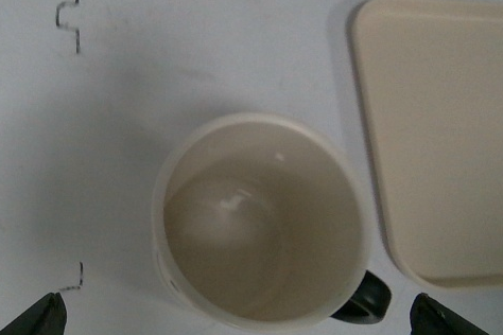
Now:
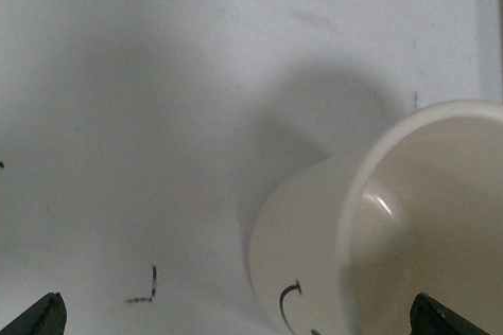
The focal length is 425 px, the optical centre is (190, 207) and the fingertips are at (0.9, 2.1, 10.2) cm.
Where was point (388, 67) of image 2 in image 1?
[260, 101]
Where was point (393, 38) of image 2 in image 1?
[263, 81]
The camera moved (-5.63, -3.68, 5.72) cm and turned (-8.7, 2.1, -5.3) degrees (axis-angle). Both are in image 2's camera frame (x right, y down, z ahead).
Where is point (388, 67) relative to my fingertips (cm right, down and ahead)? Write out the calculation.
In image 1: (260, 101)
Lens distortion: small
Without the rotation = (260, 101) rotated by (8.7, -2.1, 5.3) degrees = (260, 37)
Parallax in x = 260 - 388 = -128 px
Pixels from centre = 260 - 190 = 70 px
Depth = (focal length * move right - pixels from centre * move ahead) / parallax = (425 * (-5.63) - 70 * 5.72) / (-128) = (-2392.75 - 400.4) / (-128) = -2793.15 / (-128) = 21.8 cm
Right of the camera ~ 10.3 cm
Down from the camera ~ -7.3 cm
From the fingertips = (right, down, depth) - fingertips = (10.3, -7.3, 21.8) - (0.9, 2.1, 10.2) = (9.4, -9.4, 11.6) cm
Between the fingers? no
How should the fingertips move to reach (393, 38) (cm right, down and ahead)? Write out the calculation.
In image 1: (263, 81)
Lens distortion: small
Without the rotation = (263, 81) rotated by (8.7, -2.1, 5.3) degrees = (266, 15)
Parallax in x = 266 - 393 = -127 px
Pixels from centre = 266 - 190 = 76 px
Depth = (focal length * move right - pixels from centre * move ahead) / parallax = (425 * (-5.63) - 76 * 5.72) / (-127) = (-2392.75 - 434.72) / (-127) = -2827.47 / (-127) = 22.3 cm
Right of the camera = (x - centre x) * depth / focal length = (393 - 190) * 22.3 / 425 = 10.7 cm
Down from the camera = (y - centre y) * depth / focal length = (38 - 207) * 22.3 / 425 = -8.9 cm
From the fingertips = (right, down, depth) - fingertips = (10.7, -8.9, 22.3) - (0.9, 2.1, 10.2) = (9.8, -11.0, 12.1) cm
Between the fingers? no
